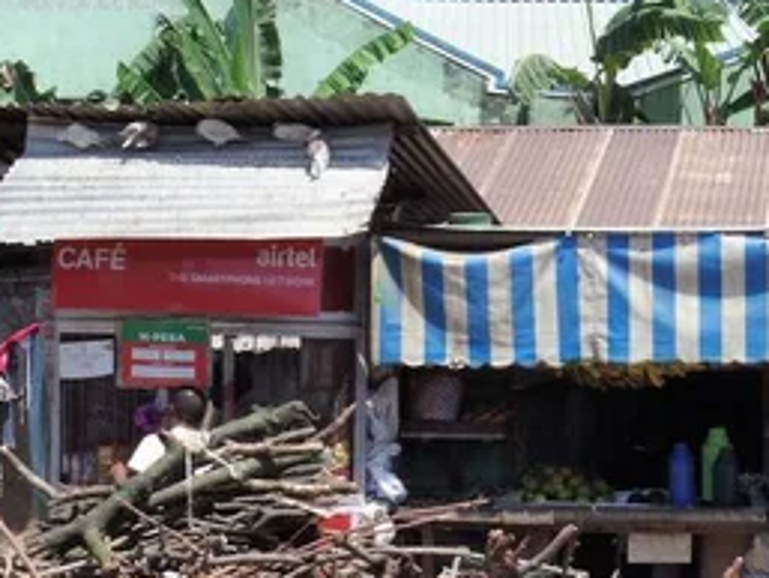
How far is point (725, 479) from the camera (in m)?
11.31
